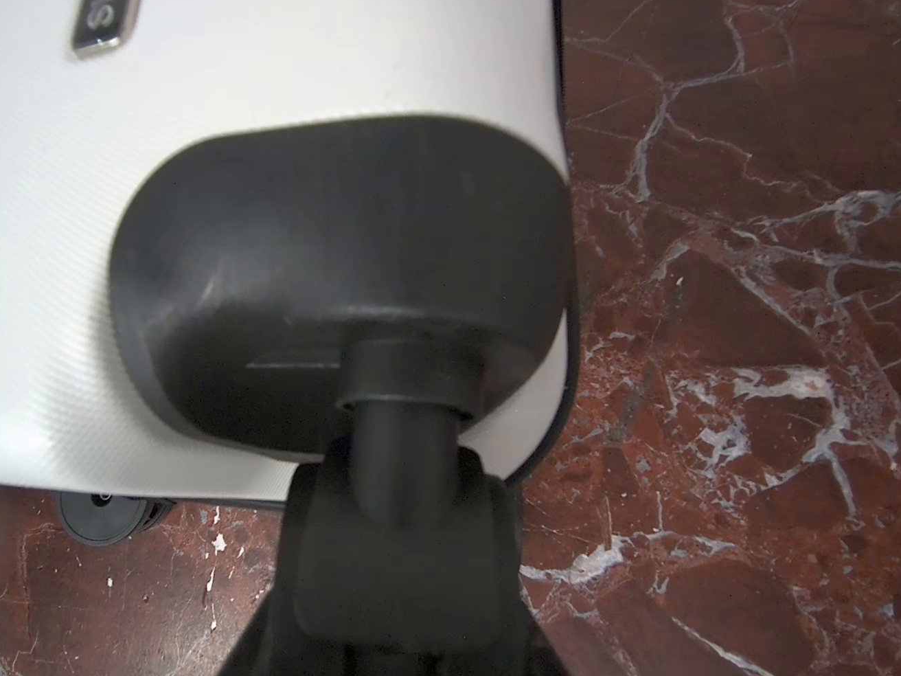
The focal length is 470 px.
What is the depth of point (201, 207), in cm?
7.2
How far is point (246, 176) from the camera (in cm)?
7.3
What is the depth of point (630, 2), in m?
0.337
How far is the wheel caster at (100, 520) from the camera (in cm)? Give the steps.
Actual size: about 6.4 cm
Edges: (59, 517), (155, 524)
Apparent size = sqrt((155 - 59)^2 + (524 - 517)^2) = 96 px
Depth = focal length * actual size / apparent size = 470 * 6.4 / 96 = 31.3 cm
